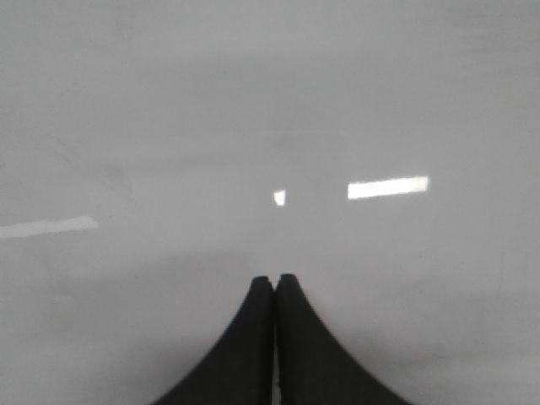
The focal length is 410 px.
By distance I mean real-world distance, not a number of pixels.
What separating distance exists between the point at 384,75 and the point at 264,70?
4.1 cm

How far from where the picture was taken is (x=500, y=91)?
0.448 feet

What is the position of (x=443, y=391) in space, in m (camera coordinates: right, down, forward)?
(0.063, 0.073, 0.153)

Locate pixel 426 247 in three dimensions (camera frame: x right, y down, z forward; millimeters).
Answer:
(54, 19, 146)

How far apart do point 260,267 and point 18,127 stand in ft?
0.344

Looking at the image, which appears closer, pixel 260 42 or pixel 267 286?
pixel 267 286

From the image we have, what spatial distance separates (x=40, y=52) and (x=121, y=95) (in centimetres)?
3.3

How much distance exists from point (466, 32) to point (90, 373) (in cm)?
18.7

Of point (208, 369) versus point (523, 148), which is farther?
point (523, 148)

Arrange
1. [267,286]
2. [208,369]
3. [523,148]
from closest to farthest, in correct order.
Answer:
[208,369] < [267,286] < [523,148]

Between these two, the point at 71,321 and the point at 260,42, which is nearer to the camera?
the point at 260,42

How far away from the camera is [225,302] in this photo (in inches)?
6.19

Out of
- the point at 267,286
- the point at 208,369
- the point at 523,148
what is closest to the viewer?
the point at 208,369

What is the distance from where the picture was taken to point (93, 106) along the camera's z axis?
0.500 ft

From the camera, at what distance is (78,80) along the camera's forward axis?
0.152 meters

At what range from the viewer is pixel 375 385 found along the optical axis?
0.210ft

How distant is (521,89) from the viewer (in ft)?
0.446

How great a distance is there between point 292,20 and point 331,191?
0.060 m

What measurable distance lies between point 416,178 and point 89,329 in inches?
5.41

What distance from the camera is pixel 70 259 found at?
0.530ft

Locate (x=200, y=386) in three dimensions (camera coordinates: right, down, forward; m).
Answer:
(-0.012, 0.031, 0.066)

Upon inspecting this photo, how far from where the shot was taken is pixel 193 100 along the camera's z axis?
0.486ft

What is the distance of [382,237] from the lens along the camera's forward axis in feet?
0.483
